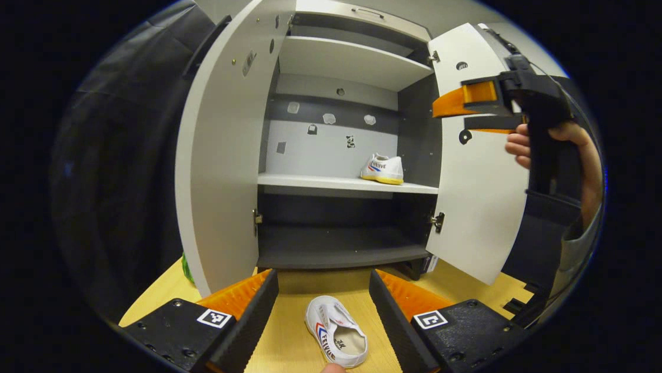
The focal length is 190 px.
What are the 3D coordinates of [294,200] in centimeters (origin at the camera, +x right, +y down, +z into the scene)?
(-11.9, 5.2, 60.4)

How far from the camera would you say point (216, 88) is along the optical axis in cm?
11.7

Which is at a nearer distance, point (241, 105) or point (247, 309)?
point (247, 309)

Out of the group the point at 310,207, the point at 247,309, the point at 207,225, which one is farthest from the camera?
the point at 310,207

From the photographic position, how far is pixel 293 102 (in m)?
0.585

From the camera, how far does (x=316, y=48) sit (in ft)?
1.302

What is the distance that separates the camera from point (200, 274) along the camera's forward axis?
0.116 metres

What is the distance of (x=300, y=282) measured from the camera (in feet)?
1.473

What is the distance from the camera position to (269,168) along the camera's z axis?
615mm

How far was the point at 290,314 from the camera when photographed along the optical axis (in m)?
0.315

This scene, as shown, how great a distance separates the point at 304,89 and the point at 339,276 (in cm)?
71.8

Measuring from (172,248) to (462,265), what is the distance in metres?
1.029

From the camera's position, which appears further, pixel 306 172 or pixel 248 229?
pixel 306 172

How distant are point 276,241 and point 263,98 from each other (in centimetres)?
38.2

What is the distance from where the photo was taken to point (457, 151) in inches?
14.75

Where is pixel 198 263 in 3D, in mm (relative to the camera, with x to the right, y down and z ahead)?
(-109, 72, 115)

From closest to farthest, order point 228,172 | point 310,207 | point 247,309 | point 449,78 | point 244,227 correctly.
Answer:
point 247,309, point 228,172, point 244,227, point 449,78, point 310,207

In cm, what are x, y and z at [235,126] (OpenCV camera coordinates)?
(-11.2, -8.0, 19.0)

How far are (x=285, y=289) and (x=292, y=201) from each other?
0.312 meters

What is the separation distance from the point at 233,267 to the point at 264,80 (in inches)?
13.81

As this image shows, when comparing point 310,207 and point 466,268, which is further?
point 310,207

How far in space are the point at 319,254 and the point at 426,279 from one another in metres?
0.362

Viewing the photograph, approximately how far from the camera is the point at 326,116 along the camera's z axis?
2.052 ft
